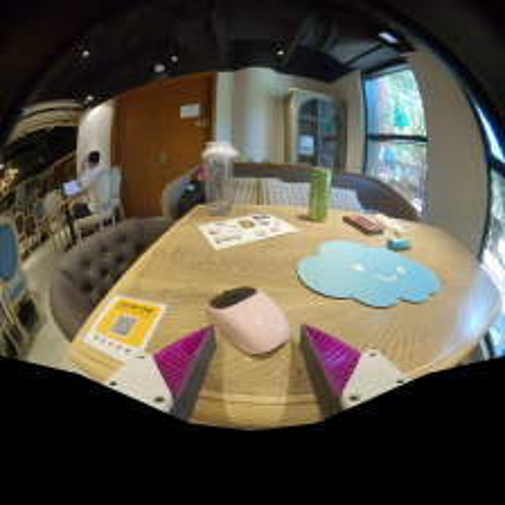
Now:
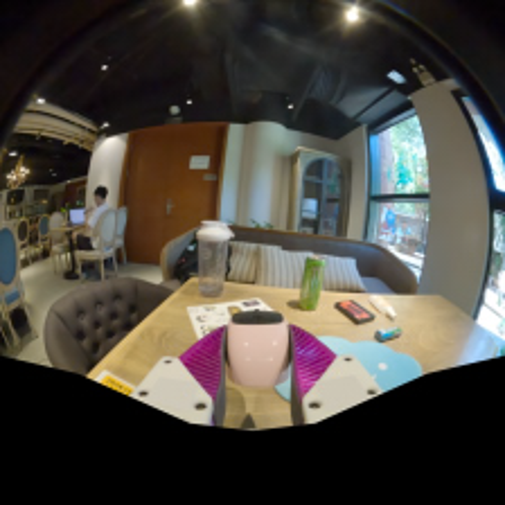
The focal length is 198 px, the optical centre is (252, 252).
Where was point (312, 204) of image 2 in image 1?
[308, 141]
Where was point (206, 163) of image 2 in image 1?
[197, 110]
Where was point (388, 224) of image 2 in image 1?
[387, 162]
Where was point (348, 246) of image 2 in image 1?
[348, 179]
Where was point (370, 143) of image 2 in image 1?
[365, 87]
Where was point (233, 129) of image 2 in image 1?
[222, 77]
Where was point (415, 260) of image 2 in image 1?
[416, 199]
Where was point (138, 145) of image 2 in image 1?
[125, 107]
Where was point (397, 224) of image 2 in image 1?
[396, 163]
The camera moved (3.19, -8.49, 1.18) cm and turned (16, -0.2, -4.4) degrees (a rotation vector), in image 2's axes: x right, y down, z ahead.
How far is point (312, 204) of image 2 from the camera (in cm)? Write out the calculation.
Same point in image 1: (308, 141)
Lens distortion: too large to triangulate
Estimated depth ≈ 261.1 cm
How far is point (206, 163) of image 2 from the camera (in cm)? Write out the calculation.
Same point in image 1: (197, 110)
Lens distortion: too large to triangulate
Estimated depth ≈ 289.7 cm
